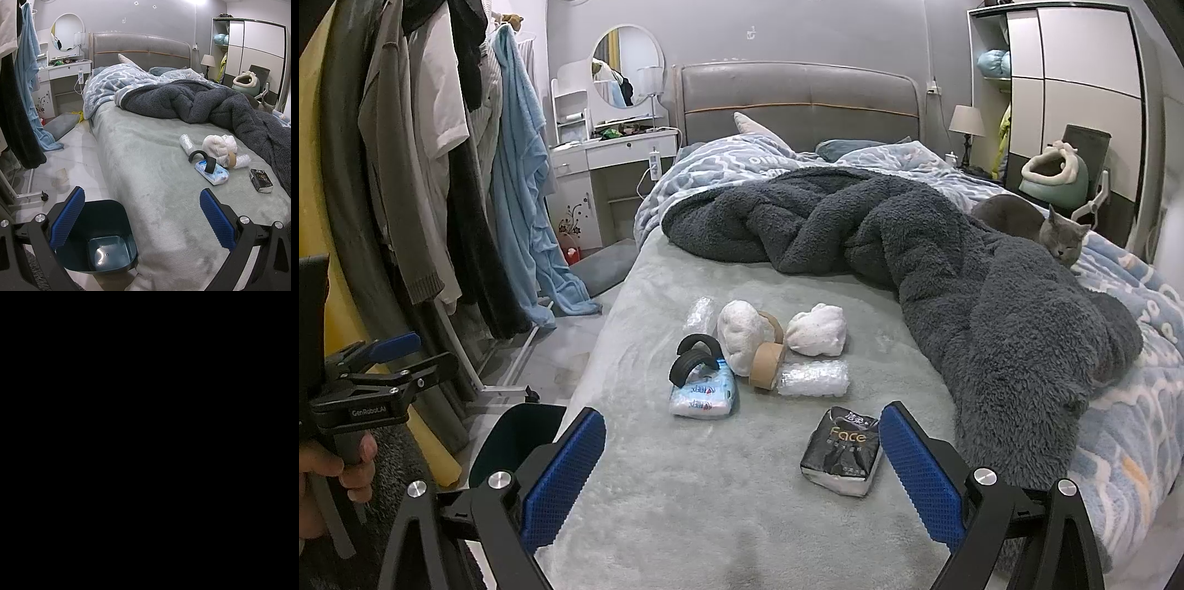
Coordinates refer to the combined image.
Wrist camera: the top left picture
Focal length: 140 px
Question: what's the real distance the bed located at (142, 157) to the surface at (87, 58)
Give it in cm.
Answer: 166.8 cm

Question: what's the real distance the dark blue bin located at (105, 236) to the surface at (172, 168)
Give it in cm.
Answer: 48.3 cm

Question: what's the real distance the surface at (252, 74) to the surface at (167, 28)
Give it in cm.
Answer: 142.1 cm

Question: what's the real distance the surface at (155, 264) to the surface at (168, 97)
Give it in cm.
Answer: 51.5 cm

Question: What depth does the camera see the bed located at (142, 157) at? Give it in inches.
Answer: 14.6 in

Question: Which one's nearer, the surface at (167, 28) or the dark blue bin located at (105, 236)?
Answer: The dark blue bin located at (105, 236)

